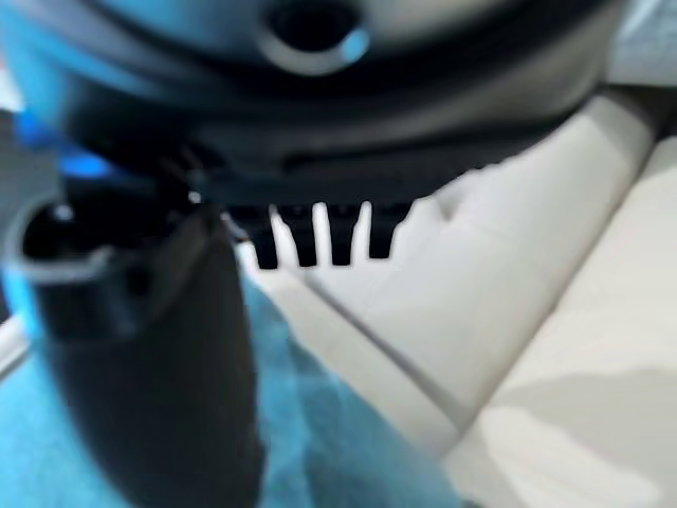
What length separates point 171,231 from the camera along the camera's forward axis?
59 millimetres

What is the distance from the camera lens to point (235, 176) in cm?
5.9

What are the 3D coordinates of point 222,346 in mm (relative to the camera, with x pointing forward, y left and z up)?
(77, 28, -20)

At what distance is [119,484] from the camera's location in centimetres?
7.5

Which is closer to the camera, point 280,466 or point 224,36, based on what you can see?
point 224,36

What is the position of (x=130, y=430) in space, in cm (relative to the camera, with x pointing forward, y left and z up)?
(6.8, 4.4, -3.5)

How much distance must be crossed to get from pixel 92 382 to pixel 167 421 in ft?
0.060

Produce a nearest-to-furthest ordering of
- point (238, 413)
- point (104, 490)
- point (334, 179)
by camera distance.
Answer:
point (334, 179), point (238, 413), point (104, 490)

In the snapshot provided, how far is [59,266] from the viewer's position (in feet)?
0.172

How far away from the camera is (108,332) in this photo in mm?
56

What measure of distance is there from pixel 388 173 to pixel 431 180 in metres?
0.011

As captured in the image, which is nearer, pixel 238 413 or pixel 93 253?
pixel 93 253

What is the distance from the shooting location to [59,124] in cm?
4.8

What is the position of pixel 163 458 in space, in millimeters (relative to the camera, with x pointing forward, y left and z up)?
(74, 41, -45)

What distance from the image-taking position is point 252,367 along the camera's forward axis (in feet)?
0.305

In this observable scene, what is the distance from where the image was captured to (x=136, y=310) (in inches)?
2.26

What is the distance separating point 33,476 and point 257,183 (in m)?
0.147

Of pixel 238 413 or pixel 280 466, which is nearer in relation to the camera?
pixel 238 413

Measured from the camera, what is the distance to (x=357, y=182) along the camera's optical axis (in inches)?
2.47

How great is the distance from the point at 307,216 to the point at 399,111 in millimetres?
58

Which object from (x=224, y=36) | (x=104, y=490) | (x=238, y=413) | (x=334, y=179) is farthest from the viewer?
(x=104, y=490)

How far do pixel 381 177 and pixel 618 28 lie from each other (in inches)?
1.74

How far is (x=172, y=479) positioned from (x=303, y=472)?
0.067 m
